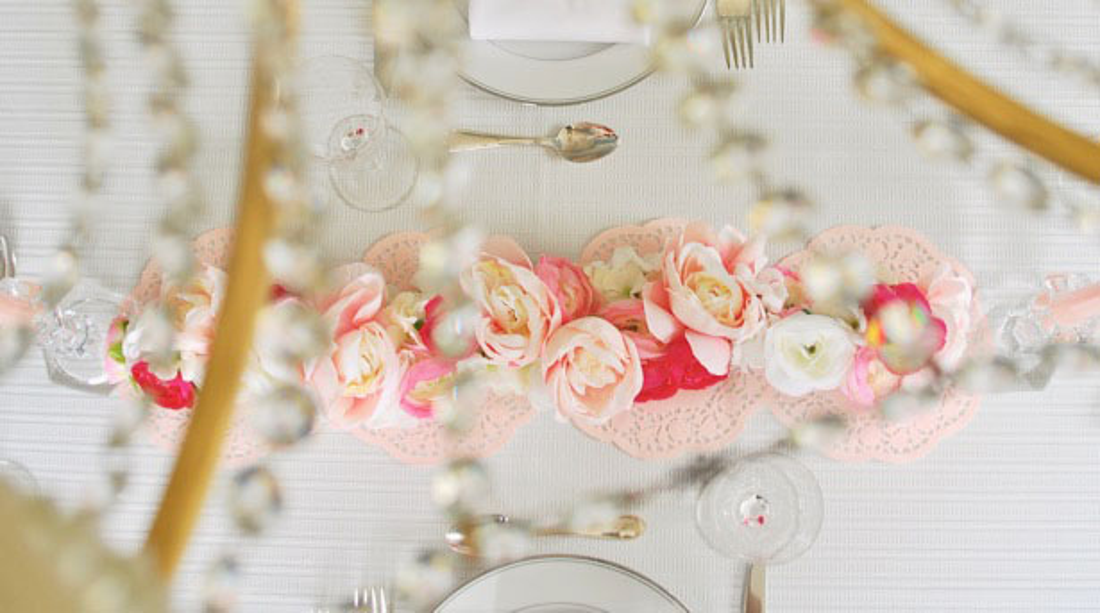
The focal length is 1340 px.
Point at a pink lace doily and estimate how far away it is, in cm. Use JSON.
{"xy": [685, 406], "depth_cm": 128.3}
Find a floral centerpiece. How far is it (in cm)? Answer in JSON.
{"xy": [585, 331], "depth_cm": 113.5}
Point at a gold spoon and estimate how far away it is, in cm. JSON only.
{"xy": [592, 531], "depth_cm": 126.2}
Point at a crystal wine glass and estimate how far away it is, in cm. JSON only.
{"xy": [353, 133], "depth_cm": 128.4}
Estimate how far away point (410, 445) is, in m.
1.29
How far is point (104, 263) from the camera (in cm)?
131.6
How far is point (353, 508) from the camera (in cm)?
129.0
